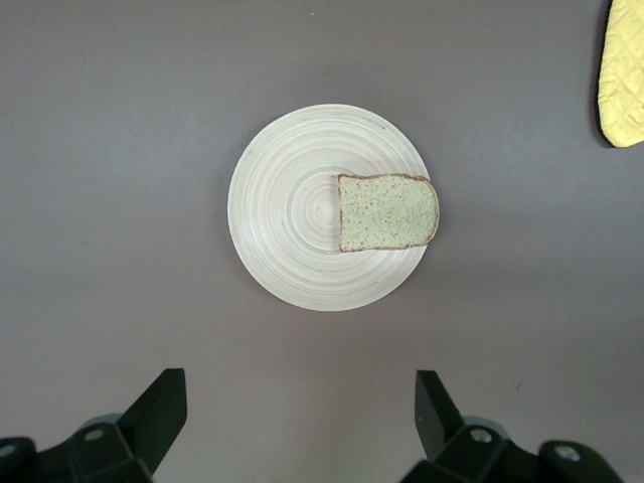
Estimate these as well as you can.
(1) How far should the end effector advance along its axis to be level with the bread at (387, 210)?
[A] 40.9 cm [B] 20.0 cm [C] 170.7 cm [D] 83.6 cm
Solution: A
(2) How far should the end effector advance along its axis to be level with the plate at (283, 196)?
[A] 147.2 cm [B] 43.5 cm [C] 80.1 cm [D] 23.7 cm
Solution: B
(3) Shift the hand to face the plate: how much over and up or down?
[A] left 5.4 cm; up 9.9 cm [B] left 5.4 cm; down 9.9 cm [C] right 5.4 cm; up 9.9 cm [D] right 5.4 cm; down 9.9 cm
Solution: A
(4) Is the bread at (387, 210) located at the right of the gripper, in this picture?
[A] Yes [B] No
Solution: A
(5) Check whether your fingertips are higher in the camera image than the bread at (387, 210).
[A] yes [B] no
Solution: B
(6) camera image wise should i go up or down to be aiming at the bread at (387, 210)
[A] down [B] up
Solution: B
